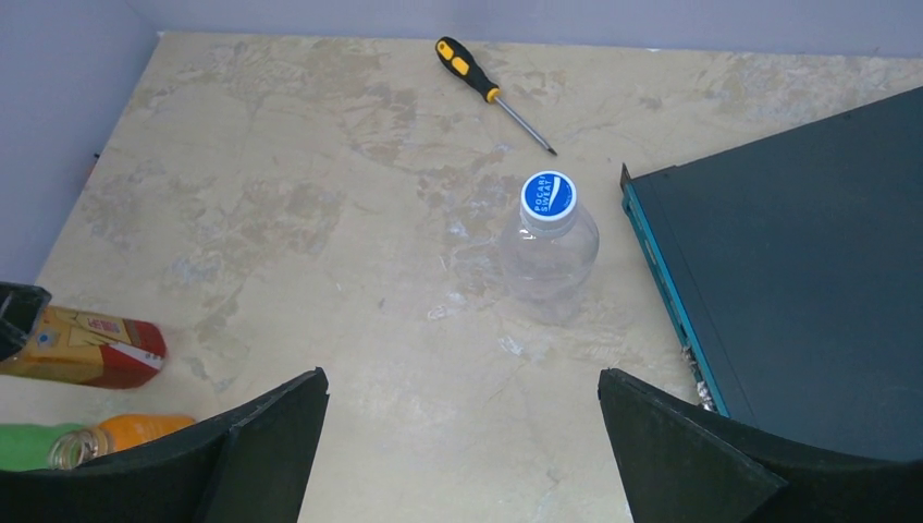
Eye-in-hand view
Am I, at my fingertips, closer than 2 inches to the blue cap? -> No.
From the tips of the fingers, how far forward along the approach axis is the small orange bottle? Round it. -> 5 inches.
Is it a move to the right to line the TCP up with the small orange bottle? -> No.
